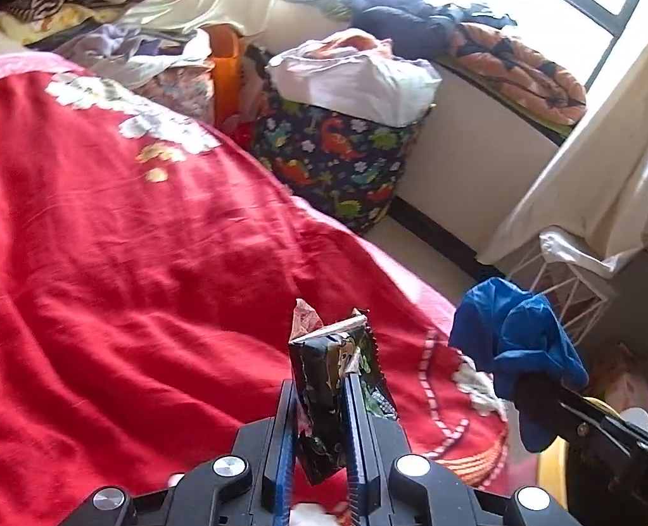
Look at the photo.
What's the distance between the red floral blanket located at (18, 303) and the spot at pixel (459, 502)?
[a] 4.6 cm [b] 22.1 cm [c] 10.1 cm
[b]
Estimate the distance that separates the spot at pixel (232, 301) and the spot at pixel (557, 455).
[a] 9.1 cm [b] 25.2 cm [c] 15.1 cm [d] 42.0 cm
[b]
For this image, is the camera closer to the red floral blanket located at (18, 303) or not, when compared with the spot at pixel (362, 37)?
[a] No [b] Yes
[b]
Compute the depth of the spot at pixel (459, 502) in camera coordinates.
[a] 10.6 cm [b] 6.0 cm
[b]
Which is closer to where the photo was taken from, the spot at pixel (557, 455) or the spot at pixel (6, 494)?
[a] the spot at pixel (6, 494) [b] the spot at pixel (557, 455)
[a]
Not the pixel distance, the real one: how far is the spot at pixel (239, 517) from the spot at pixel (362, 37)?
[a] 205.8 cm [b] 121.2 cm
[b]
What's the camera depth reading for the spot at pixel (516, 319)?
[a] 15.7 cm [b] 9.2 cm
[a]
